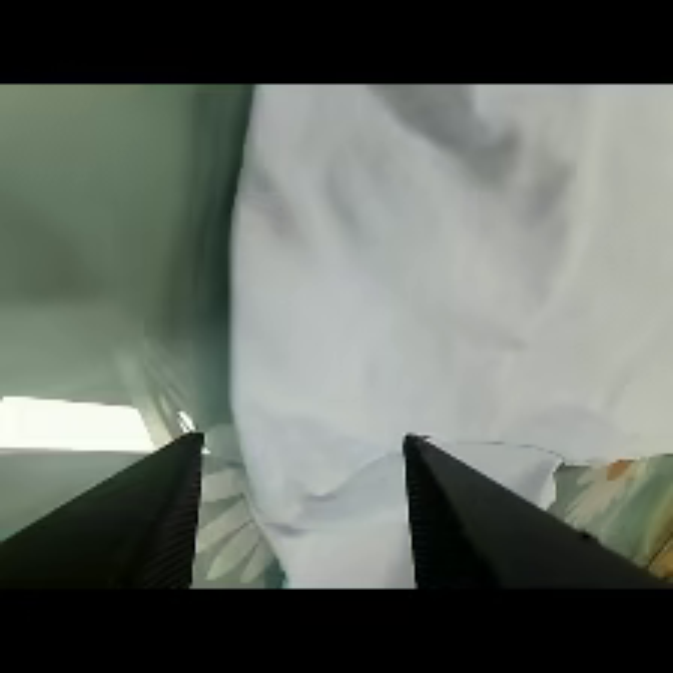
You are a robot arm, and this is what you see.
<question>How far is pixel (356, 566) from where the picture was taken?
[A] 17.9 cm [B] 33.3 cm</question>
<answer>B</answer>
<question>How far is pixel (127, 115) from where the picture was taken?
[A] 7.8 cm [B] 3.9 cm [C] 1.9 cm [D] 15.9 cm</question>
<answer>D</answer>
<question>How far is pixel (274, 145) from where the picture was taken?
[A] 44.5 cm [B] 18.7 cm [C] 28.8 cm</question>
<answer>B</answer>
